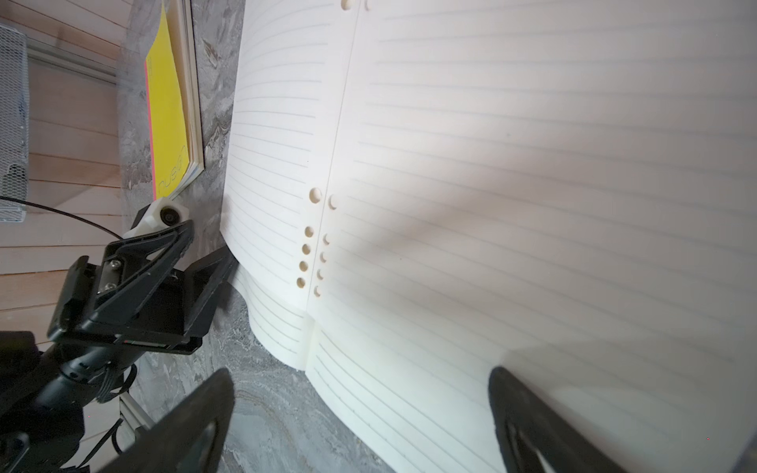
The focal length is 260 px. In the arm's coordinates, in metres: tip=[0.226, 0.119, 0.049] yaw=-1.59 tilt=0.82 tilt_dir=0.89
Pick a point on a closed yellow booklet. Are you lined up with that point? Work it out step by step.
Closed yellow booklet: pixel (168, 114)
Going straight down, the gripper lands at: (415, 352)
Gap right in the picture ~ -0.352 m
Gap up in the picture ~ 0.194 m
Picture right, in the arm's axes = (cos(yaw), sin(yaw)) = (cos(-1.59), sin(-1.59)) = (-0.019, -1.000)
Picture up, in the arm's axes = (-sin(yaw), cos(yaw)) = (1.000, -0.019)
Move = gap right * picture right + gap up * picture up = -0.352 * (-0.019, -1.000) + 0.194 * (1.000, -0.019) = (0.201, 0.348) m
New position = tip + move = (0.226, 0.119) + (0.201, 0.348) = (0.427, 0.467) m
Distance to move = sqrt(0.201**2 + 0.348**2) = 0.402 m
Lined up (within 0.02 m)? 0.402 >= 0.02, so no
